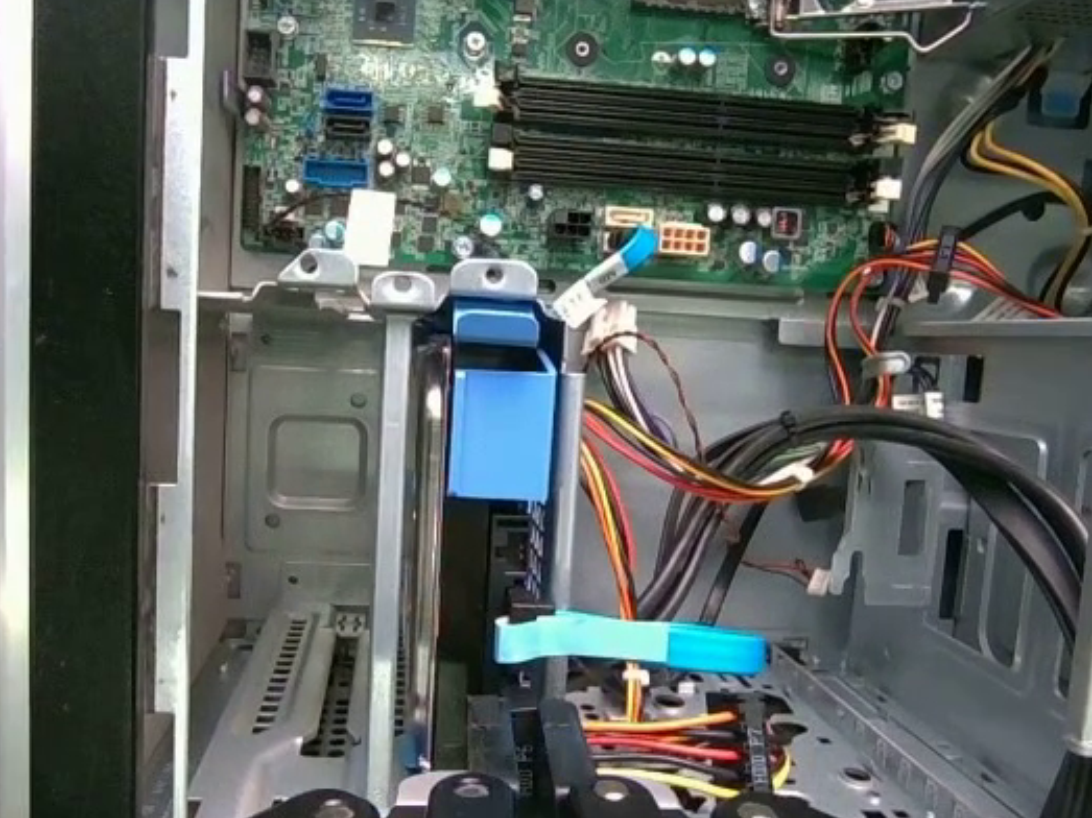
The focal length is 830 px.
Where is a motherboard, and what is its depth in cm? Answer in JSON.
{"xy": [556, 76], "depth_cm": 29.8}
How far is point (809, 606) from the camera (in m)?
0.342
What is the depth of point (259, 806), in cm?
18.3
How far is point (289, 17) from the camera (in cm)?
28.8
